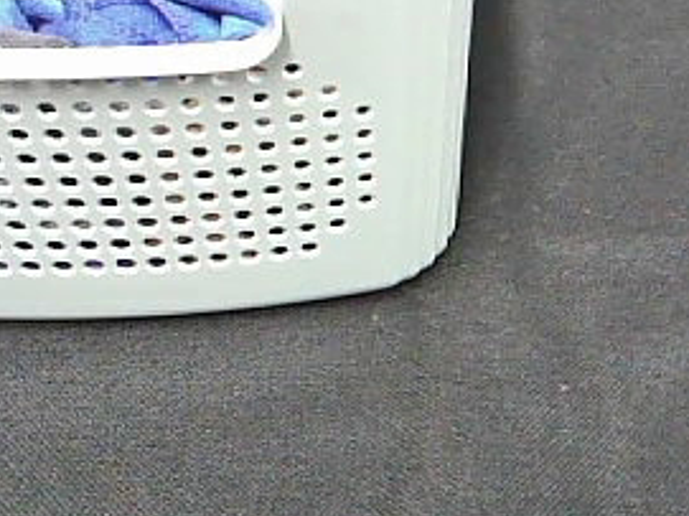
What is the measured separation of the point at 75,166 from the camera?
0.399m

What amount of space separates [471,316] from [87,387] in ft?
0.435

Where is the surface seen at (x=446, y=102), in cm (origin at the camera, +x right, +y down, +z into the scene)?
(3.2, -5.0, 40.1)

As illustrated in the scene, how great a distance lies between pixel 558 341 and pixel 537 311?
1.5 cm

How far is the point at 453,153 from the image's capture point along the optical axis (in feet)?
1.403

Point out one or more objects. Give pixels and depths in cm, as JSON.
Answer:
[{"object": "basket", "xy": [151, 163], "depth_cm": 39.9}]

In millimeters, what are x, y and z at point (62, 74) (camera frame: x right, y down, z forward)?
(-78, -51, 368)

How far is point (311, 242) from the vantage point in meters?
0.428

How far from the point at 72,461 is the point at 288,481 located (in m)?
0.069

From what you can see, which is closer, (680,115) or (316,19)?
(316,19)

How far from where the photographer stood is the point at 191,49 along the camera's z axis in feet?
1.195

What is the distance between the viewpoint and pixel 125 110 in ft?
1.254

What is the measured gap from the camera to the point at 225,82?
0.375m

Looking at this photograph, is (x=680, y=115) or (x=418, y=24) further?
(x=680, y=115)

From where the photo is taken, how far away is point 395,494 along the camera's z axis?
0.397 m

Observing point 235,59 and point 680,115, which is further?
point 680,115

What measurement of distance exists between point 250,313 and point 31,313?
0.073 m

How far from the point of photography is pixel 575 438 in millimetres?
407
